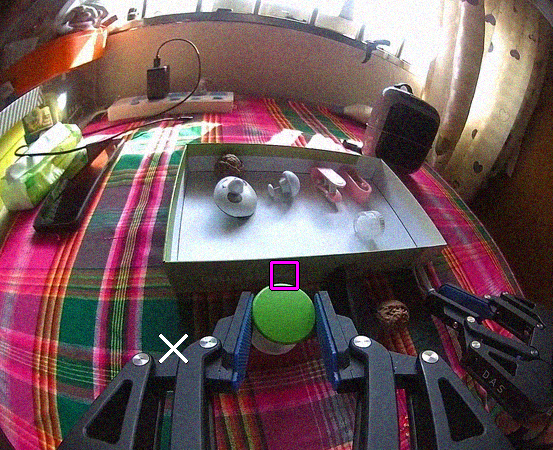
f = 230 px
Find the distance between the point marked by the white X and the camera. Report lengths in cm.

~11.6 centimeters.

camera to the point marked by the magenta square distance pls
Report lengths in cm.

~14.5 centimeters.

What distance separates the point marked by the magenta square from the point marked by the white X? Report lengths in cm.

~8.7 centimeters.

